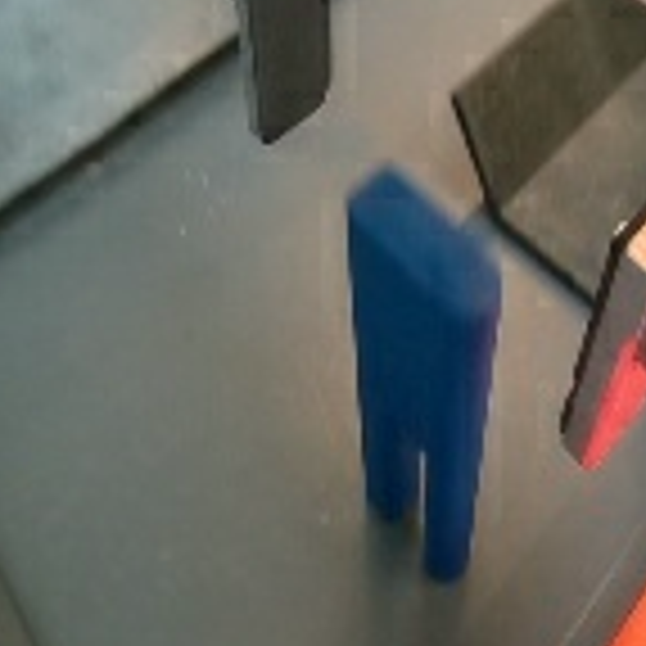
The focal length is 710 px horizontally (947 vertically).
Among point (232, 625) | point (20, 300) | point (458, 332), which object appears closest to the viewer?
point (458, 332)

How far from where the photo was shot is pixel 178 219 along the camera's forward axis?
310 mm

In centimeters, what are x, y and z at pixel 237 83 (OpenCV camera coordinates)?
(-4.1, -8.6, 35.2)

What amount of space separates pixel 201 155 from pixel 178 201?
2.3cm

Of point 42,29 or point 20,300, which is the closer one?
point 20,300

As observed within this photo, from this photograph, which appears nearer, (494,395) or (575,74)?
(494,395)

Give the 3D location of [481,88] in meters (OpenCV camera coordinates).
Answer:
(0.063, -0.070, 0.281)

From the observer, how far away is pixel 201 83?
1.162 feet

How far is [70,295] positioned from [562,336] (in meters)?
0.195

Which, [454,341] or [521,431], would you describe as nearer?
[454,341]

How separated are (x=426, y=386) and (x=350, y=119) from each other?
186 mm

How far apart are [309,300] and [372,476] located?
7.6 centimetres

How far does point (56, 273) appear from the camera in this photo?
0.988 feet

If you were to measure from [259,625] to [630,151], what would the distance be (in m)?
0.212

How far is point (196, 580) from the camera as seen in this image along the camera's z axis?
0.752 feet

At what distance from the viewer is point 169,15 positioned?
13.41 inches

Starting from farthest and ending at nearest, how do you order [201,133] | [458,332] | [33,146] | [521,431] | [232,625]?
[201,133] > [33,146] > [521,431] > [232,625] > [458,332]

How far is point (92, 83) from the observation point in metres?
0.326

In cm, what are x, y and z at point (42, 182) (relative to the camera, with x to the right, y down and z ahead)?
(-12.1, -4.5, 32.1)

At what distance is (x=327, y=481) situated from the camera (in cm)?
24.2

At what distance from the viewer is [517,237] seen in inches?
11.19

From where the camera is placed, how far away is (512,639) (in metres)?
0.209

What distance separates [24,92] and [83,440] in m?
0.125
